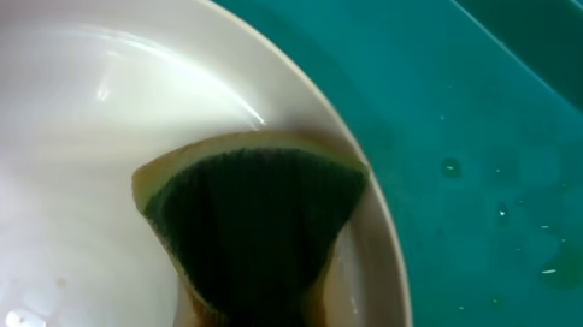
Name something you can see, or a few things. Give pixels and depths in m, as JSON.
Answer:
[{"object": "tray floor", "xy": [522, 208], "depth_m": 0.122}]

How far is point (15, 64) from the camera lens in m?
0.107

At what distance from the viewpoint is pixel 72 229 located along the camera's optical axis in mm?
109

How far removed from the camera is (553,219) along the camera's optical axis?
12.2 centimetres

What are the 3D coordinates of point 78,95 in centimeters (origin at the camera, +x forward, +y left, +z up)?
(11.0, 6.2, 2.0)

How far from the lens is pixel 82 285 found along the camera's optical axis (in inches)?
4.23

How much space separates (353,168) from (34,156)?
0.302ft

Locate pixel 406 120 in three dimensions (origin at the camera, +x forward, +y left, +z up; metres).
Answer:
(0.121, -0.035, 0.013)

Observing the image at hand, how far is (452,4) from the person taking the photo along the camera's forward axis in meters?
0.126

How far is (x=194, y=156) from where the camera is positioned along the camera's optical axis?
109 mm

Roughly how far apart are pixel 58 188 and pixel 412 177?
10.5cm

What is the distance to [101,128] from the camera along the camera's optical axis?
0.111 metres

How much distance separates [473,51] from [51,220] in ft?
0.450

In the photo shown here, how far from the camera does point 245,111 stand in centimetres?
11.3

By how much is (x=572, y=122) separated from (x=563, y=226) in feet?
0.107
